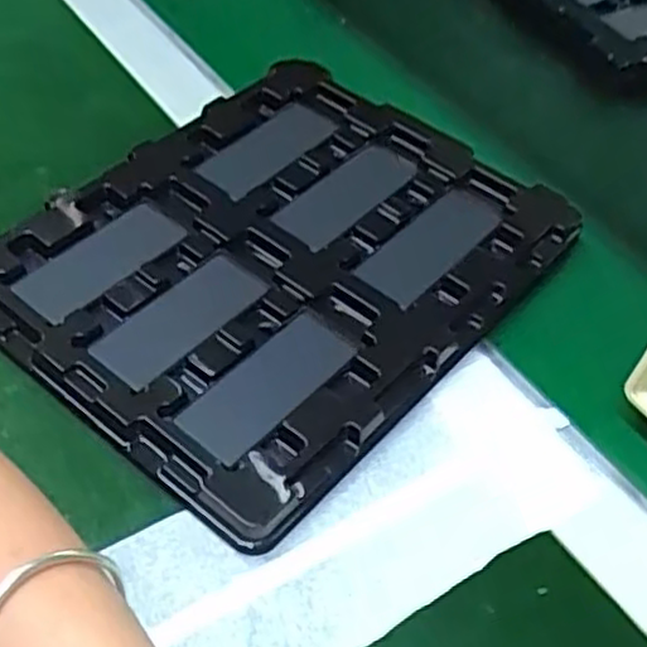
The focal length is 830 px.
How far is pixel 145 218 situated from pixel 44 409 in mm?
127

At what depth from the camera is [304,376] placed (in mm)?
388

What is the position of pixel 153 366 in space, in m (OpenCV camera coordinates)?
(-0.079, 0.020, 0.380)

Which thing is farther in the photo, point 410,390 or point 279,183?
point 279,183

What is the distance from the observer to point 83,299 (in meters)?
0.41

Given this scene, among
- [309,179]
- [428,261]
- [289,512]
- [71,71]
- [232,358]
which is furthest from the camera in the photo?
[71,71]

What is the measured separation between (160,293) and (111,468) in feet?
0.32

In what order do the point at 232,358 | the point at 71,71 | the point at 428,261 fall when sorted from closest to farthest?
the point at 232,358, the point at 428,261, the point at 71,71

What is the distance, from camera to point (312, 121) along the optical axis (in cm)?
52.3

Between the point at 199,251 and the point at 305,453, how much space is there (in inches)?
5.34

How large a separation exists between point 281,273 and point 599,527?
0.640ft

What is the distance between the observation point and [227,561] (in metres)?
0.34

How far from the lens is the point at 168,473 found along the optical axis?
0.35 meters

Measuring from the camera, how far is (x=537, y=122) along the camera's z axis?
0.66 metres

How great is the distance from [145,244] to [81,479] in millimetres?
135

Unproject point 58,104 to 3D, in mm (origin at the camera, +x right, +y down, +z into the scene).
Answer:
(-188, -155, 593)

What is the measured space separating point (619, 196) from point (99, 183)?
41.3 centimetres

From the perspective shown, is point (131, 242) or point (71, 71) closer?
point (131, 242)

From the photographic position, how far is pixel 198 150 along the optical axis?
503mm

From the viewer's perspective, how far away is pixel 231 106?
552mm

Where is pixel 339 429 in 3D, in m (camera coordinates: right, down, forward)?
(0.007, 0.048, 0.372)

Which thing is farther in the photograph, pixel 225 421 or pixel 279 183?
pixel 279 183

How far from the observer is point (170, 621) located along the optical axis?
1.040ft
